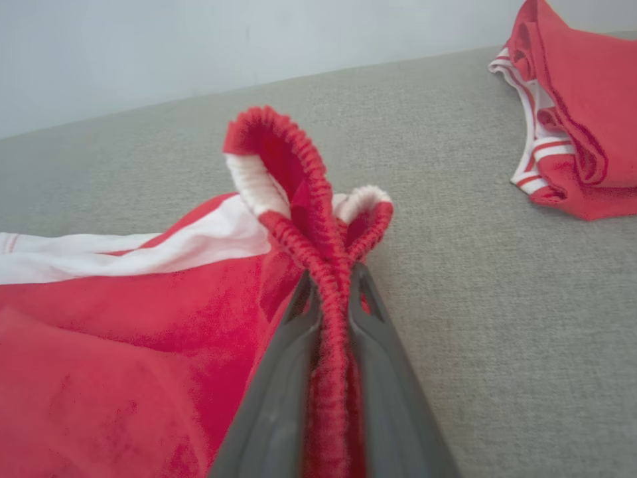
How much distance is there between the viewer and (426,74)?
29.2cm

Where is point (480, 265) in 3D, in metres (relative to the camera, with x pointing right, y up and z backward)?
(0.084, -0.014, -0.162)

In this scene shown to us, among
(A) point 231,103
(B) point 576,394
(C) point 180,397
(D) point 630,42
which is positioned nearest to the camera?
(B) point 576,394

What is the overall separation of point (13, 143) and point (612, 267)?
57.3 centimetres

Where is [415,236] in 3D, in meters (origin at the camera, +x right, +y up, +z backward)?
(0.055, 0.002, -0.181)

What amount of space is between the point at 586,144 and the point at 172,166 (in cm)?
28.1

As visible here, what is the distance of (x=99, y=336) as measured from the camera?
18.6cm

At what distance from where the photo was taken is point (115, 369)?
6.64 inches

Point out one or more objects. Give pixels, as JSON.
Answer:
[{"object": "bunched waistband", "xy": [314, 218]}]

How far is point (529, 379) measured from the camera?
12.7 cm

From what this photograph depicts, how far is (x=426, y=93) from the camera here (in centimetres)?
27.0

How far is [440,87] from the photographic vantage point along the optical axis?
0.890 ft

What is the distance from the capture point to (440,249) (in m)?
0.172

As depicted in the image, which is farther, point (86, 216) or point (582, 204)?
point (86, 216)

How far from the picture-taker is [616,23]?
0.385m

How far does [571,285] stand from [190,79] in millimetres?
552

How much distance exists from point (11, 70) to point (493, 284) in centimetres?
73.0

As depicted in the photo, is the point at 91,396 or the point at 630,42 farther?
the point at 630,42
